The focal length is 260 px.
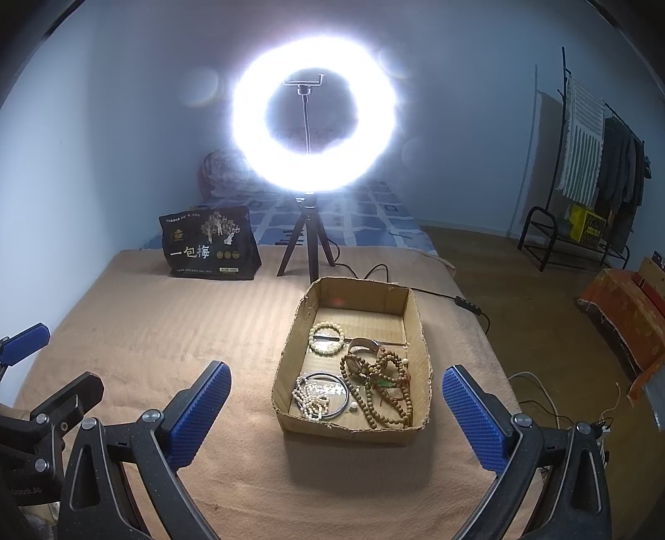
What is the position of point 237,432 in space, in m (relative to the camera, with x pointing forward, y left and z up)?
(0.269, 0.122, -0.180)

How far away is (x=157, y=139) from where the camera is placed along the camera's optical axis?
2.257 ft

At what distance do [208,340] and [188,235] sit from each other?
0.885 ft

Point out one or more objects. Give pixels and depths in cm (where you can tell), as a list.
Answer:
- pale bead bracelet (327,338)
- open cardboard box (424,349): 32.0 cm
- small tripod (313,244): 48.5 cm
- watch (363,347): 39.2 cm
- clothes rack (555,168)
- black snack bag (210,245): 52.1 cm

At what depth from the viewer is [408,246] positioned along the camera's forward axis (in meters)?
0.736

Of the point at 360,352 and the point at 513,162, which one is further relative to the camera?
the point at 513,162

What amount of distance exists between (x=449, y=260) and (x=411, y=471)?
4.434 feet

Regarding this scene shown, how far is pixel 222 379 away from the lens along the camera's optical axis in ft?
0.325

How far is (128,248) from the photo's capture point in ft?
2.161

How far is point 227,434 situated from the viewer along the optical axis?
0.263m

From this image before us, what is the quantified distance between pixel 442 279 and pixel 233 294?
481 millimetres

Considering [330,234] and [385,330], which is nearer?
[385,330]

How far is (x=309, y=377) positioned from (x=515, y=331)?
990mm

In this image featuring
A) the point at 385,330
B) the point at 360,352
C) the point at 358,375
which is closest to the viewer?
the point at 358,375

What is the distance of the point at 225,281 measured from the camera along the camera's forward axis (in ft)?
1.772

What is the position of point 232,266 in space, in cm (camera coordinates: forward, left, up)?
(53.2, 22.5, 4.9)

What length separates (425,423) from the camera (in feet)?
0.748

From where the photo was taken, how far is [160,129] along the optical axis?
683 mm
